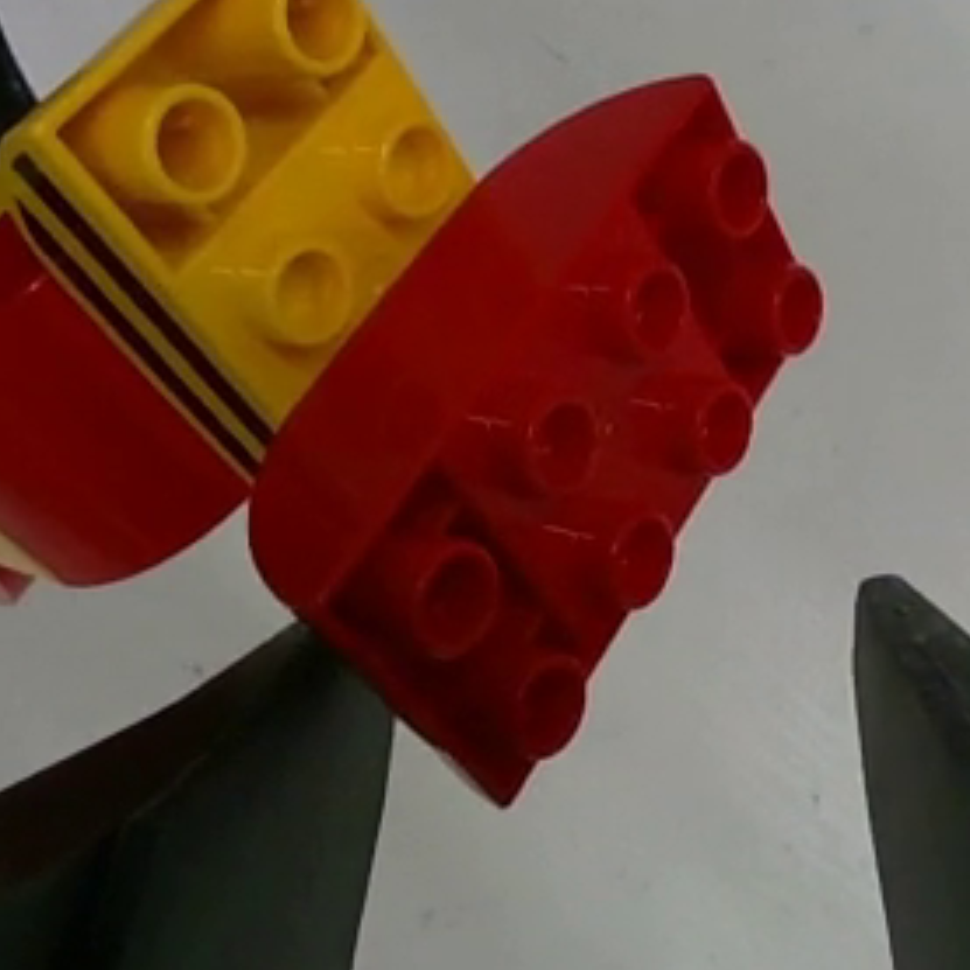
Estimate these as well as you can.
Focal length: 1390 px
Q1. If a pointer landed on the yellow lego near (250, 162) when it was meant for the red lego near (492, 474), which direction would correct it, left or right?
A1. right

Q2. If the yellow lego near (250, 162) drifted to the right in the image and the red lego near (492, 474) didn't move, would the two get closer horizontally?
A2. yes

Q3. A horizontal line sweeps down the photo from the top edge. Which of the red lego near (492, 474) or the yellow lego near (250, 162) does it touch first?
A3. the yellow lego

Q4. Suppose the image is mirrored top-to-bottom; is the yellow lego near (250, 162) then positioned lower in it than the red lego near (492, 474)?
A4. yes

